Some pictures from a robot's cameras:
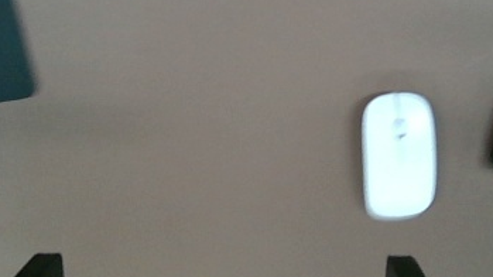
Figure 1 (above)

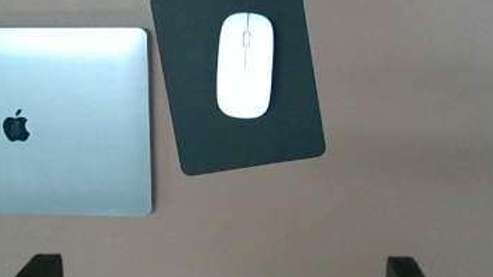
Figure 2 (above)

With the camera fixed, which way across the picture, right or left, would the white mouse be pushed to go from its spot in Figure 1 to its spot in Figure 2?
left

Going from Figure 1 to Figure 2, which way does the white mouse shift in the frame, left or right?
left

